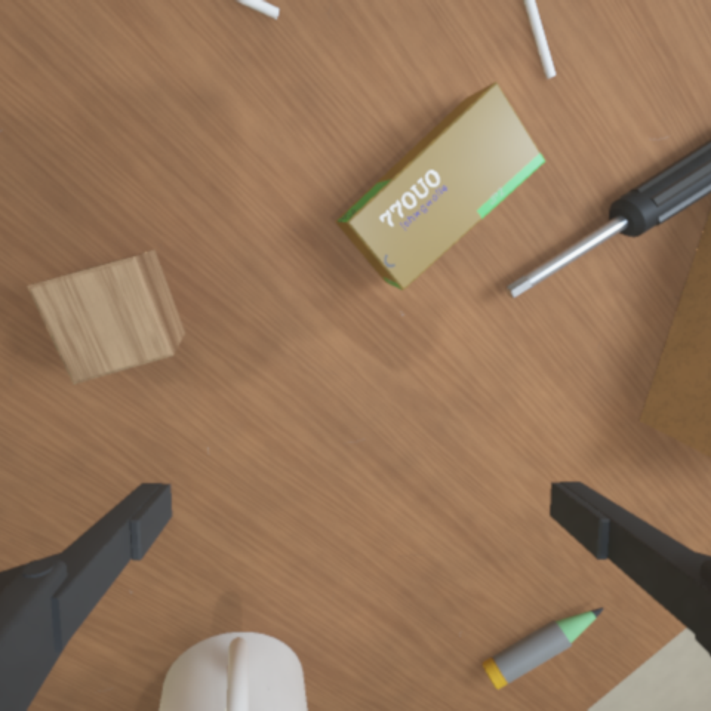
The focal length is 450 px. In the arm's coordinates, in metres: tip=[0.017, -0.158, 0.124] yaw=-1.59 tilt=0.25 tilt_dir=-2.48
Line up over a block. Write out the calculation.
Block: pixel (110, 316)
Spot straight below the gripper: (307, 368)
Error right in the picture ≈ -0.079 m
Error up in the picture ≈ 0.038 m
Picture right, in the arm's axes = (cos(yaw), sin(yaw)) = (cos(-1.59), sin(-1.59)) = (-0.019, -1.000)
Picture up, in the arm's axes = (-sin(yaw), cos(yaw)) = (1.000, -0.019)
Move = error right × picture right + error up × picture up = -0.079 × (-0.019, -1.000) + 0.038 × (1.000, -0.019) = (0.040, 0.078) m
Target = tip + move = (0.017, -0.158) + (0.040, 0.078) = (0.057, -0.080) m
Distance to move = √(0.040² + 0.078²) = 0.088 m
Lined up to begin with (within 0.02 m)? 0.088 ≥ 0.02, so no
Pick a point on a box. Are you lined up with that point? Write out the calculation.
Box: pixel (442, 187)
Spot straight below the gripper: (307, 368)
Error right in the picture ≈ 0.053 m
Error up in the picture ≈ 0.084 m
Picture right, in the arm's axes = (cos(yaw), sin(yaw)) = (cos(-1.59), sin(-1.59)) = (-0.019, -1.000)
Picture up, in the arm's axes = (-sin(yaw), cos(yaw)) = (1.000, -0.019)
Move = error right × picture right + error up × picture up = 0.053 × (-0.019, -1.000) + 0.084 × (1.000, -0.019) = (0.083, -0.055) m
Target = tip + move = (0.017, -0.158) + (0.083, -0.055) = (0.100, -0.213) m
Distance to move = √(0.083² + (-0.055)²) = 0.100 m
Lined up (within 0.02 m)? 0.100 ≥ 0.02, so no
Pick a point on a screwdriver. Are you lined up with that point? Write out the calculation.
Screwdriver: pixel (670, 191)
Spot straight below the gripper: (307, 368)
Error right in the picture ≈ 0.165 m
Error up in the picture ≈ 0.082 m
Picture right, in the arm's axes = (cos(yaw), sin(yaw)) = (cos(-1.59), sin(-1.59)) = (-0.019, -1.000)
Picture up, in the arm's axes = (-sin(yaw), cos(yaw)) = (1.000, -0.019)
Move = error right × picture right + error up × picture up = 0.165 × (-0.019, -1.000) + 0.082 × (1.000, -0.019) = (0.079, -0.167) m
Target = tip + move = (0.017, -0.158) + (0.079, -0.167) = (0.096, -0.325) m
Distance to move = √(0.079² + (-0.167)²) = 0.185 m
Lined up (within 0.02 m)? 0.185 ≥ 0.02, so no
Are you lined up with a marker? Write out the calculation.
Marker: pixel (536, 648)
Spot straight below the gripper: (307, 368)
Error right in the picture ≈ 0.146 m
Error up in the picture ≈ -0.197 m
Picture right, in the arm's axes = (cos(yaw), sin(yaw)) = (cos(-1.59), sin(-1.59)) = (-0.019, -1.000)
Picture up, in the arm's axes = (-sin(yaw), cos(yaw)) = (1.000, -0.019)
Move = error right × picture right + error up × picture up = 0.146 × (-0.019, -1.000) + (-0.197) × (1.000, -0.019) = (-0.200, -0.142) m
Target = tip + move = (0.017, -0.158) + (-0.200, -0.142) = (-0.183, -0.300) m
Distance to move = √((-0.200)² + (-0.142)²) = 0.245 m
Lined up (within 0.02 m)? 0.245 ≥ 0.02, so no
